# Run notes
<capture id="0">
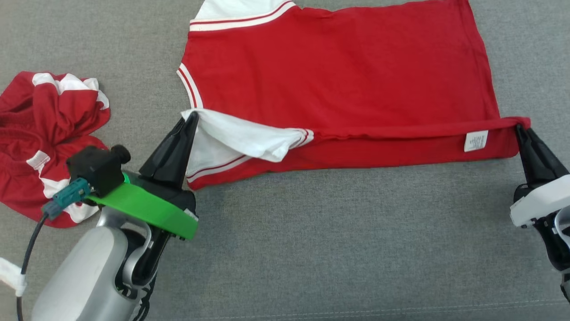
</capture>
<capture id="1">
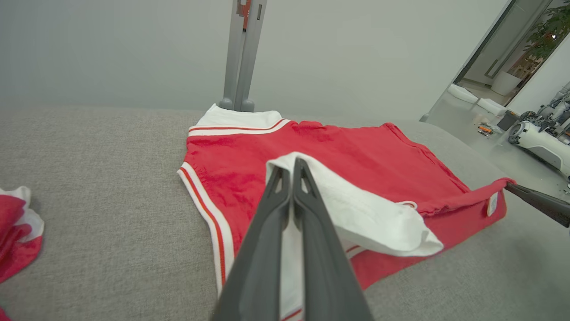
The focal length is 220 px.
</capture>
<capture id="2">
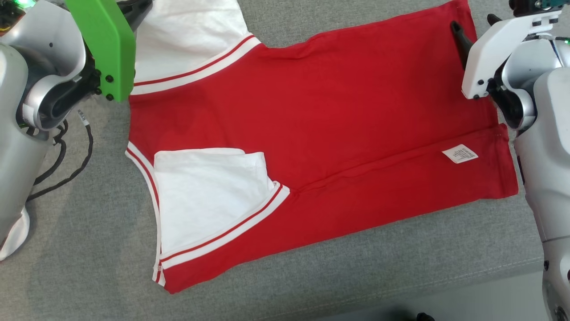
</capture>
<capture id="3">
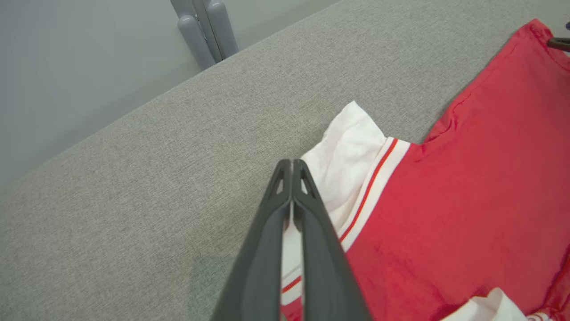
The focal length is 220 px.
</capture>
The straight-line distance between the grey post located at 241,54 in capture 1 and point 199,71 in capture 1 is 12.1 cm.
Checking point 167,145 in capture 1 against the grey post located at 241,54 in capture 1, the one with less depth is point 167,145 in capture 1.
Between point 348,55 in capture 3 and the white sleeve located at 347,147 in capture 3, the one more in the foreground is the white sleeve located at 347,147 in capture 3.
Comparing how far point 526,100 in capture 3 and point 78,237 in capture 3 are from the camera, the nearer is point 78,237 in capture 3.
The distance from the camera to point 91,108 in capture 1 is 29.6 cm.
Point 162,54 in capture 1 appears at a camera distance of 51.8 cm.
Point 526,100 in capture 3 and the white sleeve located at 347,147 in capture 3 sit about 21.8 cm from each other.
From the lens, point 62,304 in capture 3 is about 15.9 cm away.
